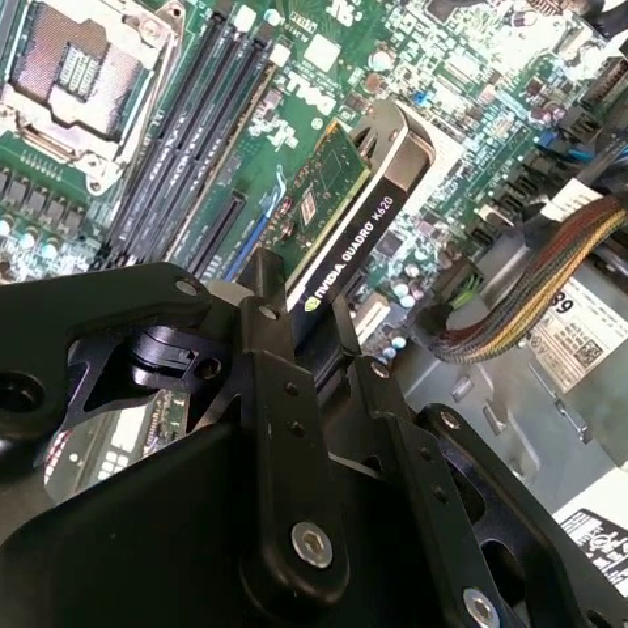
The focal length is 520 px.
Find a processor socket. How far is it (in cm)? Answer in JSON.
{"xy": [88, 66], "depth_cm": 24.2}
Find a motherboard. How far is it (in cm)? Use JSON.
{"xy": [42, 138], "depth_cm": 25.9}
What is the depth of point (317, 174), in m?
0.152
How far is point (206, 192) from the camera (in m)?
0.275
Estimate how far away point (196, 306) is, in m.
0.106
